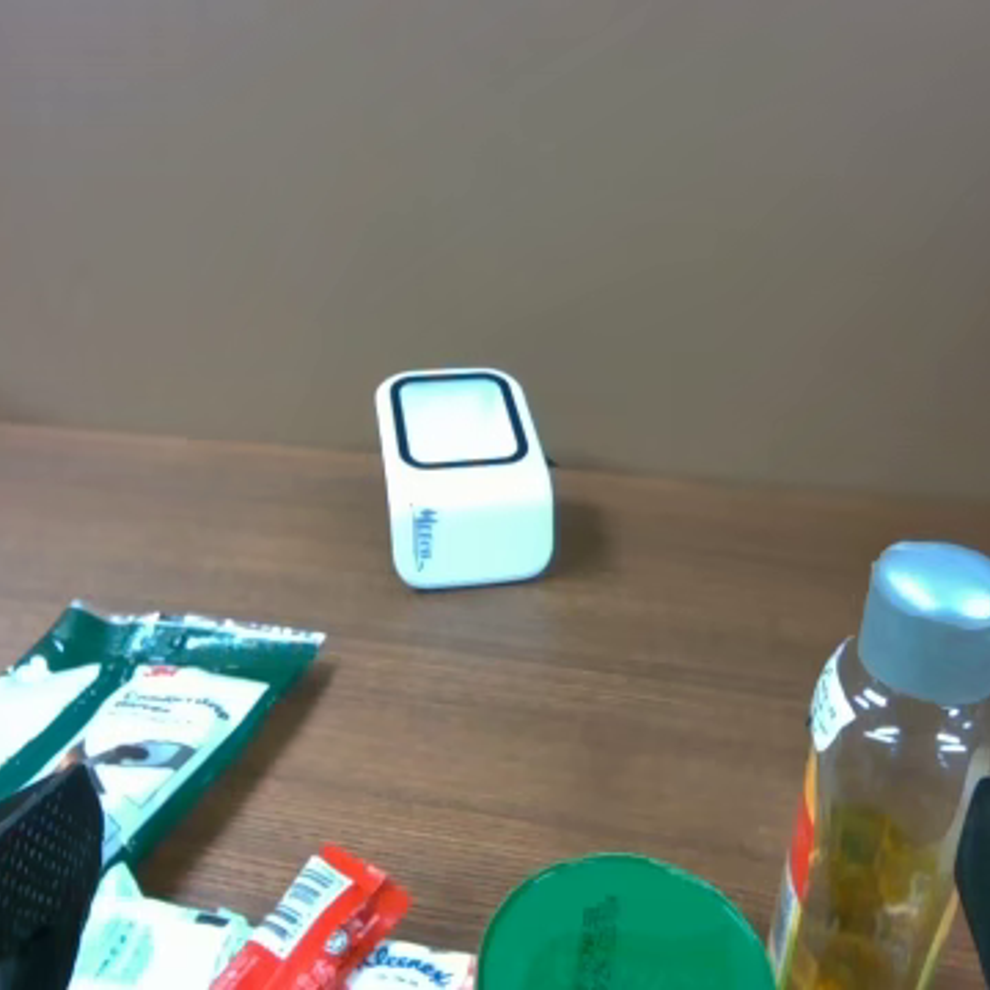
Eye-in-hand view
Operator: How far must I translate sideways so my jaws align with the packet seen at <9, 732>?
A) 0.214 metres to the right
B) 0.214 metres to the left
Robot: B
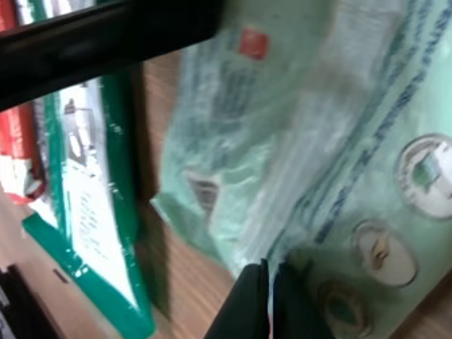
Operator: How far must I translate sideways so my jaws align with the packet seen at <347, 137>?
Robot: 0.014 metres to the right.
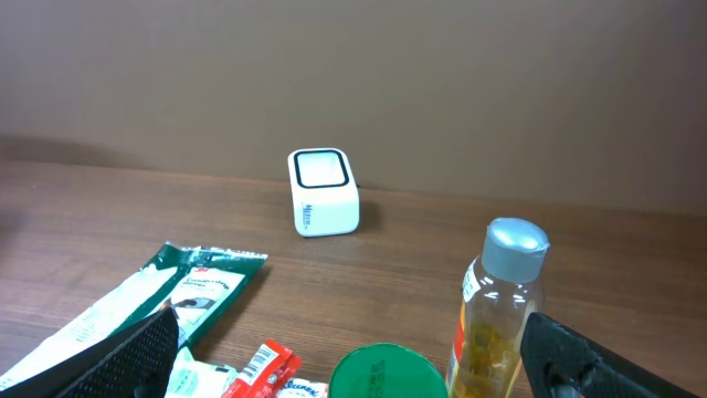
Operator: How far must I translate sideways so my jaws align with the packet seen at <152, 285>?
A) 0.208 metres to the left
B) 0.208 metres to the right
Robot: A
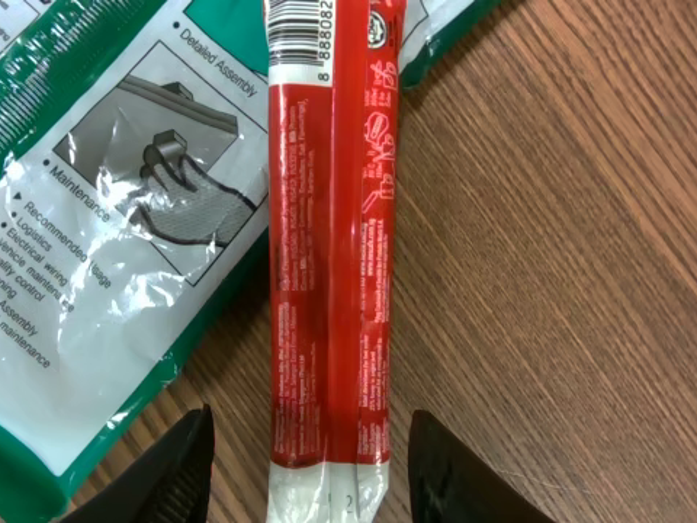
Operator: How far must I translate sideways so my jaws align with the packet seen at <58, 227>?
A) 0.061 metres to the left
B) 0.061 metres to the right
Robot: A
